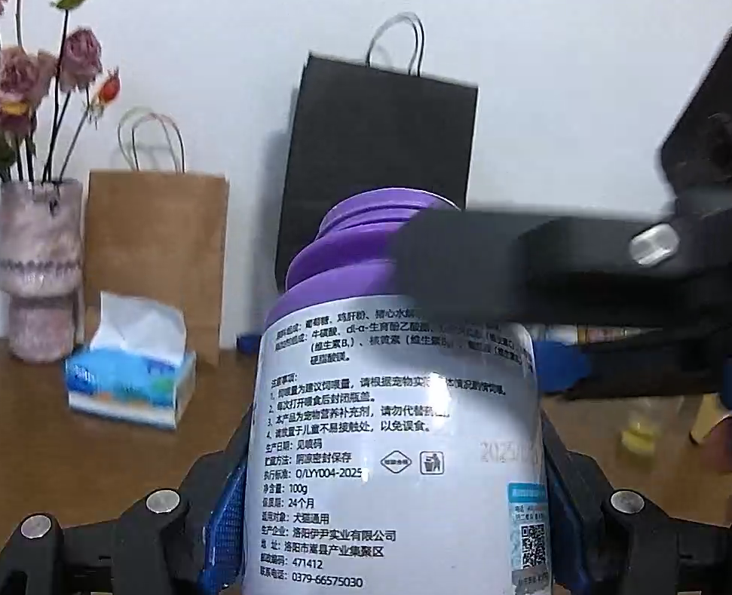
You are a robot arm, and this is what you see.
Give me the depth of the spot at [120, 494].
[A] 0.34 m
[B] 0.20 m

[A] 0.34 m

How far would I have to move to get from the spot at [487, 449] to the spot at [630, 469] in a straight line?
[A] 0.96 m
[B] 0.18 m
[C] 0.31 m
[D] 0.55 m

[D] 0.55 m

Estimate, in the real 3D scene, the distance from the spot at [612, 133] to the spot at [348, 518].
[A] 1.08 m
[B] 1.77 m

[A] 1.08 m

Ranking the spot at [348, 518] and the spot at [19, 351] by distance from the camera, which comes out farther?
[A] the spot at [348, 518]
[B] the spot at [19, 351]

[B] the spot at [19, 351]

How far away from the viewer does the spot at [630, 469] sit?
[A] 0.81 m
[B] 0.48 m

[B] 0.48 m

